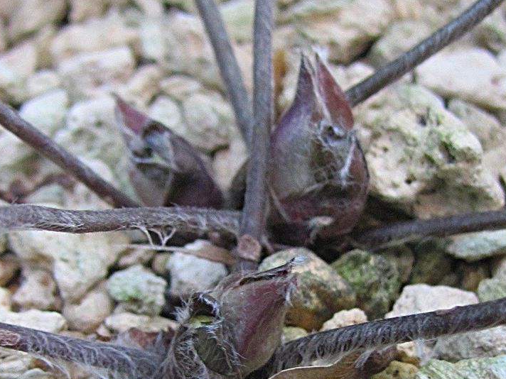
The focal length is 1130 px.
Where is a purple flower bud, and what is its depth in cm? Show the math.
Pixel: (316, 160)
Endpoints: (313, 237), (316, 57)
Size in pixels = sqrt((316 - 313)**2 + (237 - 57)**2) = 180 px
Actual size ~ 1.4 cm
Depth = focal length * actual size / size in pixels = 1130 * 1.4 / 180 = 8.8 cm
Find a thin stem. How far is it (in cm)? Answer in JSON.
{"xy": [38, 343], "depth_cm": 7.7}
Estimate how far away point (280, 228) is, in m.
0.091
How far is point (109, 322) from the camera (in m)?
0.088
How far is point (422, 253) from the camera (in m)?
0.094
